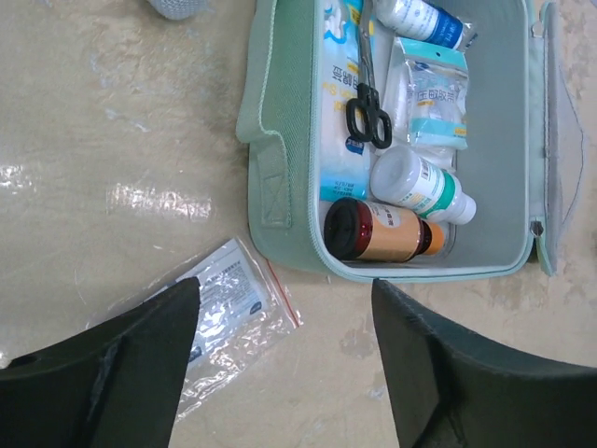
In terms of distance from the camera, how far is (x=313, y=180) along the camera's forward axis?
7.45 inches

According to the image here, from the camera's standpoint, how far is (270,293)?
0.264 metres

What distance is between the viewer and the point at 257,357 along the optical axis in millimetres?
259

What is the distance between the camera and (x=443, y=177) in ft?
0.958

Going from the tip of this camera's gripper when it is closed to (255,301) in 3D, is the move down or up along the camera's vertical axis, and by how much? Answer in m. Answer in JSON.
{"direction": "down", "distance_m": 0.027}

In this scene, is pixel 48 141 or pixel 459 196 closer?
pixel 48 141

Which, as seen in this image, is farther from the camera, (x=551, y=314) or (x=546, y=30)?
(x=551, y=314)

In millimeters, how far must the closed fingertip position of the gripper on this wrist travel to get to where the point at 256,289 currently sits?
110

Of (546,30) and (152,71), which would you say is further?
(546,30)

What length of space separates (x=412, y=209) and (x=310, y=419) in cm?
18.5

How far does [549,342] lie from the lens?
0.483 metres

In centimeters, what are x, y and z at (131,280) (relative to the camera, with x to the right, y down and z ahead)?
(-10.4, 3.2, 21.7)

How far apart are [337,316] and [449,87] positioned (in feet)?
0.715

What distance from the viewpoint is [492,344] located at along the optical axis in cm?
8.3

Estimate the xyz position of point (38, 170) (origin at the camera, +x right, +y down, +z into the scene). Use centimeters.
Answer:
(-14.4, -3.1, 19.4)

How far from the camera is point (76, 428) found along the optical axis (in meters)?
0.067

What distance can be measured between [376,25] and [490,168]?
16.2cm

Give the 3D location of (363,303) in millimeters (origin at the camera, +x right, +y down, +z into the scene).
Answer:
(51, 66, 312)

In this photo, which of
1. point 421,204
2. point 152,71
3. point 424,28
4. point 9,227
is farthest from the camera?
point 424,28

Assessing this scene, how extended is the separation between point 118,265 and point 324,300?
0.151 metres

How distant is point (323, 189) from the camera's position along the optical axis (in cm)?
26.9

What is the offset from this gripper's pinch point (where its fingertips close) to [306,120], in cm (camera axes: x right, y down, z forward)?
(0.9, -8.1, 4.5)

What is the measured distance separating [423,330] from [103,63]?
22.7 cm

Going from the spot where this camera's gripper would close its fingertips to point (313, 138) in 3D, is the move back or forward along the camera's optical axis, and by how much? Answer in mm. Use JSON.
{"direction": "forward", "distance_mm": 42}

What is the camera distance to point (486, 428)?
0.198ft

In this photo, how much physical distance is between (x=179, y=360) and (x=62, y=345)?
0.156ft

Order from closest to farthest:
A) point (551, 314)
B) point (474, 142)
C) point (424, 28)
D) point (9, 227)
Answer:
point (9, 227), point (424, 28), point (474, 142), point (551, 314)
